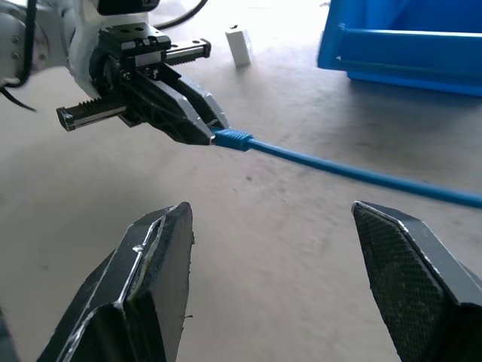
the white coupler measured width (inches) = 0.8
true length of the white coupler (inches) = 1.6
